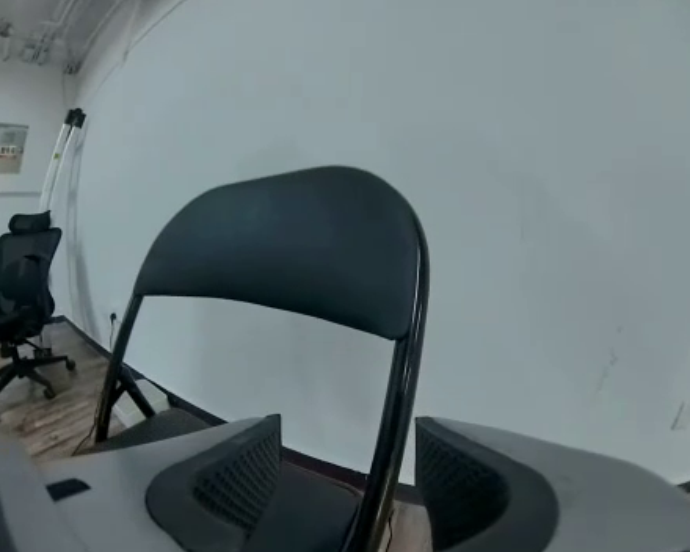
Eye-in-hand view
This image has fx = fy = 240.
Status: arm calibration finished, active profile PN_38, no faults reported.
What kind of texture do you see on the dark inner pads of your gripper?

A grid-like, ridged texture

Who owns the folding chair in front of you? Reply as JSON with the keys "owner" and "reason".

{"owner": null, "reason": "I can't tell who owns the chair from a photo"}

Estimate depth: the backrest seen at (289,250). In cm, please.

16.8

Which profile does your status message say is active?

PN_38

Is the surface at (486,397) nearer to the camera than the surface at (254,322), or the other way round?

surface at (486,397)

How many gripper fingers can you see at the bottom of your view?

Two gripper fingers

